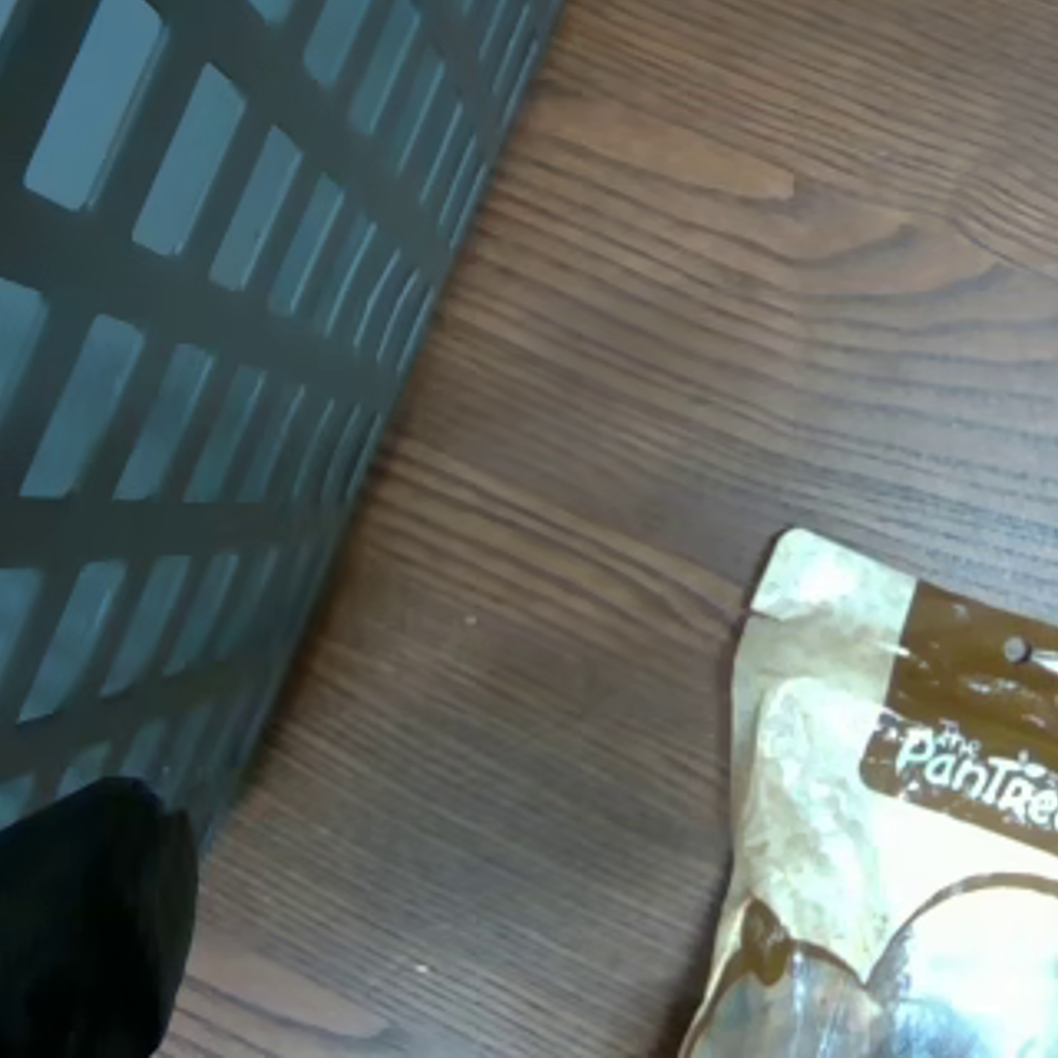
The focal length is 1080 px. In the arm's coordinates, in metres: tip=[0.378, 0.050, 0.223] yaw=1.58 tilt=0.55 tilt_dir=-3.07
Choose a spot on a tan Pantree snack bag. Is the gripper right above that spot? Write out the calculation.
Tan Pantree snack bag: at (1000, 811)
Where the gripper would land: (715, 652)
Error right in the picture: about 0.081 m
Error up in the picture: about -0.042 m
Picture right, in the arm's axes = (cos(yaw), sin(yaw)) = (cos(1.58), sin(1.58)) = (-0.009, 1.000)
Picture up, in the arm's axes = (-sin(yaw), cos(yaw)) = (-1.000, -0.009)
Move = error right * picture right + error up * picture up = 0.081 * (-0.009, 1.000) + (-0.042) * (-1.000, -0.009) = (0.041, 0.081) m
Goal = tip + move = (0.378, 0.050) + (0.041, 0.081) = (0.419, 0.131) m
Distance to move = sqrt(0.041^2 + 0.081^2) = 0.091 m
Lined up (within 0.02 m)? 0.091 >= 0.02, so no
